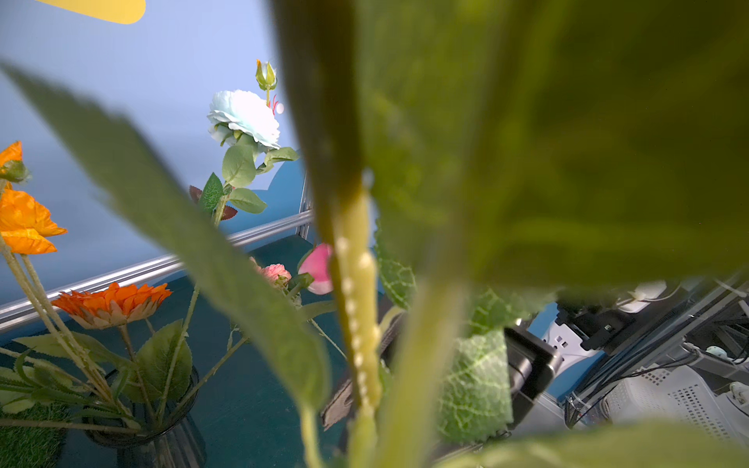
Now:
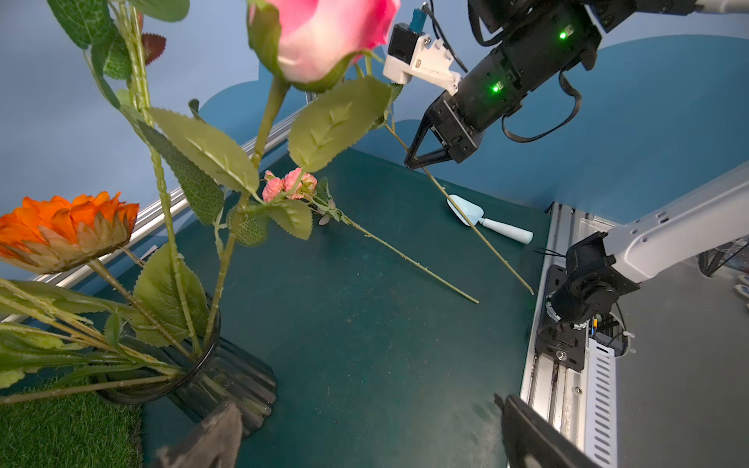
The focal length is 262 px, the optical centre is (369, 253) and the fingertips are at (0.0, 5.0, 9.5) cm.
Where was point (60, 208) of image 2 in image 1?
[131, 292]
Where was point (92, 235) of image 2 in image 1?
[139, 311]
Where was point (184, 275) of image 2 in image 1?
[181, 348]
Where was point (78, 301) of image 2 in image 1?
[99, 353]
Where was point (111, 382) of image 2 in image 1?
[96, 426]
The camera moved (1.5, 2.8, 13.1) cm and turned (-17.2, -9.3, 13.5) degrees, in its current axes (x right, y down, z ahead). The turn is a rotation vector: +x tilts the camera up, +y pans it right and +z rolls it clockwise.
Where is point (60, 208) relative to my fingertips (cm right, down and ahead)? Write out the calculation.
Same point in image 1: (131, 292)
Lens distortion: small
Corrected for the turn = (131, 292) rotated by (17.2, 9.3, -13.5) degrees = (208, 256)
Parallax in x = 208 - 60 = 148 px
Pixels from centre = 208 - 369 = -161 px
Depth = (focal length * move right - pixels from centre * move ahead) / parallax = (262 * 1.5 - (-161) * 13.1) / 148 = (393 - (-2109.1)) / 148 = 2502.1 / 148 = 16.9 cm
Right of the camera = (x - centre x) * depth / focal length = (60 - 369) * 16.9 / 262 = -19.9 cm
Down from the camera = (y - centre y) * depth / focal length = (208 - 253) * 16.9 / 262 = -2.9 cm
From the fingertips = (right, down, depth) - fingertips = (-19.9, -2.9, 16.9) - (0.0, 5.0, 9.5) = (-19.9, -7.9, 7.4) cm
Between the fingers? no
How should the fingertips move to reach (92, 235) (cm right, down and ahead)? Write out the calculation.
Same point in image 1: (139, 311)
Lens distortion: small
Corrected for the turn = (139, 311) rotated by (17.2, 9.3, -13.5) degrees = (221, 270)
Parallax in x = 221 - 92 = 129 px
Pixels from centre = 221 - 369 = -148 px
Depth = (focal length * move right - pixels from centre * move ahead) / parallax = (262 * 1.5 - (-148) * 13.1) / 129 = (393 - (-1938.8)) / 129 = 2331.8 / 129 = 18.1 cm
Right of the camera = (x - centre x) * depth / focal length = (92 - 369) * 18.1 / 262 = -19.1 cm
Down from the camera = (y - centre y) * depth / focal length = (235 - 253) * 18.1 / 262 = -1.2 cm
From the fingertips = (right, down, depth) - fingertips = (-19.1, -1.2, 18.1) - (0.0, 5.0, 9.5) = (-19.1, -6.2, 8.6) cm
Between the fingers? no
